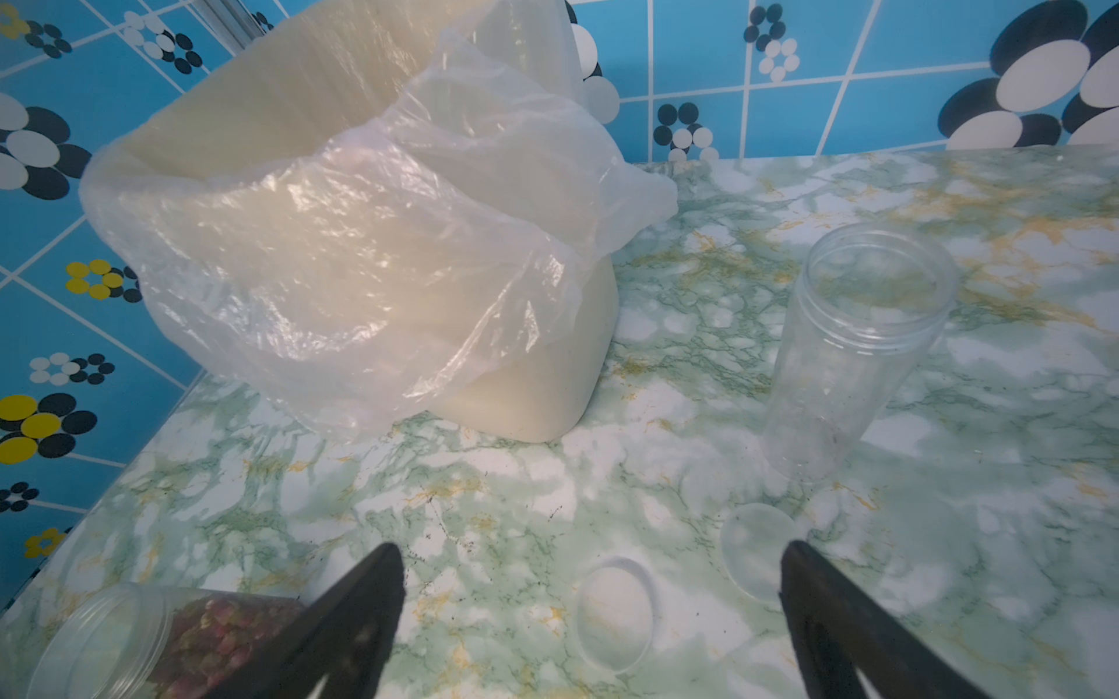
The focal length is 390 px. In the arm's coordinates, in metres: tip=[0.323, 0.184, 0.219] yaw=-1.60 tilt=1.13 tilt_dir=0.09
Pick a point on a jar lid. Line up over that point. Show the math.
Jar lid: at (130, 634)
Where the gripper would land: (657, 624)
Offset right in the image ≈ -0.281 m
Offset up in the image ≈ -0.009 m
Image right, in the arm's axes = (cos(yaw), sin(yaw)) = (cos(-1.60), sin(-1.60)) = (-0.029, -1.000)
Image up, in the arm's axes = (-sin(yaw), cos(yaw)) = (1.000, -0.029)
Move = offset right × image right + offset up × image up = -0.281 × (-0.029, -1.000) + (-0.009) × (1.000, -0.029) = (-0.001, 0.281) m
Target = tip + move = (0.323, 0.184) + (-0.001, 0.281) = (0.322, 0.465) m
Length of the move = √((-0.001)² + 0.281²) = 0.281 m
Lined up before moving (within 0.02 m)? 0.281 ≥ 0.02, so no
